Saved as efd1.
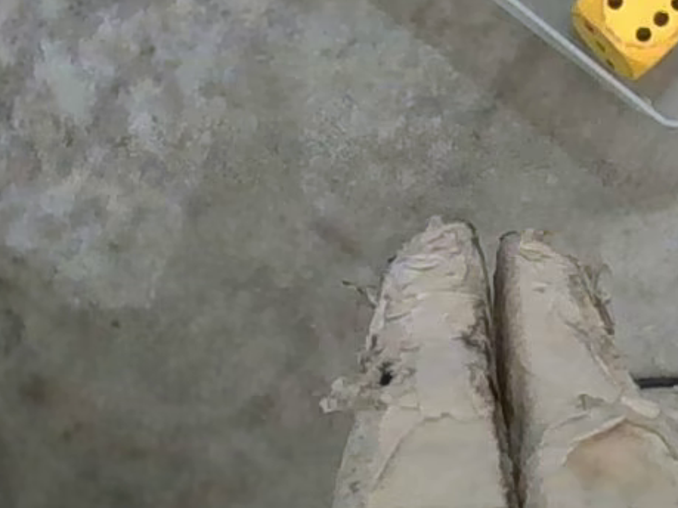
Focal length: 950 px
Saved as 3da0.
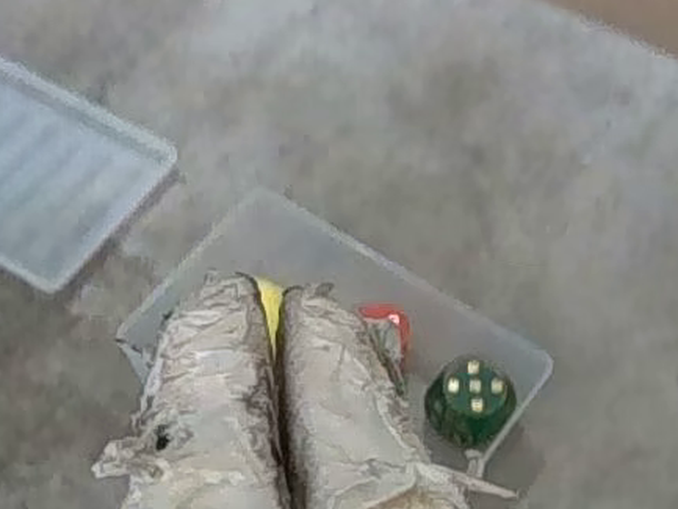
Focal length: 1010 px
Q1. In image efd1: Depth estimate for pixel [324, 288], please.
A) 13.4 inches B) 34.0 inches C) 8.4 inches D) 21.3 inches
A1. D) 21.3 inches

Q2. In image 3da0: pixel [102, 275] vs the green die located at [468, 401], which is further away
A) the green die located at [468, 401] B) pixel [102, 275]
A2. B) pixel [102, 275]

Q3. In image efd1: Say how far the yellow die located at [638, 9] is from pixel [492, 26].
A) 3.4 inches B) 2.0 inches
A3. A) 3.4 inches

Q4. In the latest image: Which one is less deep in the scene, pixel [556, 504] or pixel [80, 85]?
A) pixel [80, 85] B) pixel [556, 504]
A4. B) pixel [556, 504]

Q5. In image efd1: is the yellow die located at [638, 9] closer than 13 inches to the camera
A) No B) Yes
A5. A) No

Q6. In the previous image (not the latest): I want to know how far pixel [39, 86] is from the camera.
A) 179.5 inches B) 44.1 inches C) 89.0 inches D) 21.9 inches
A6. D) 21.9 inches

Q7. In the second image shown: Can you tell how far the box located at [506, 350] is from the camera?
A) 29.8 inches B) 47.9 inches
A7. A) 29.8 inches

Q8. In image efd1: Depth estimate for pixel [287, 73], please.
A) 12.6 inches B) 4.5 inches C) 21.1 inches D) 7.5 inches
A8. C) 21.1 inches

